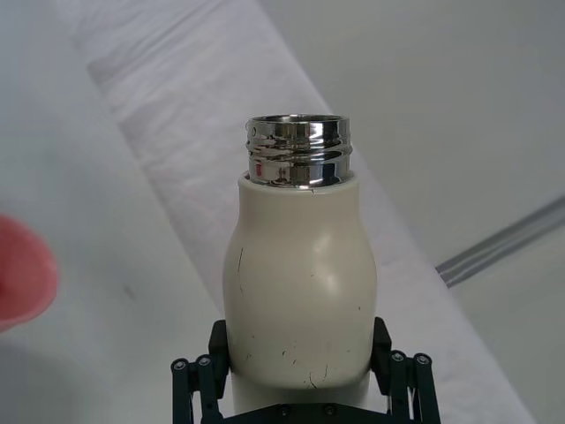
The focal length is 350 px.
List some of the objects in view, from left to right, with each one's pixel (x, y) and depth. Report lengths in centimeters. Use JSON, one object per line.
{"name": "pink cup", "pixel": [28, 274], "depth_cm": 20.3}
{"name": "white cloth", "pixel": [181, 79], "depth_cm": 62.5}

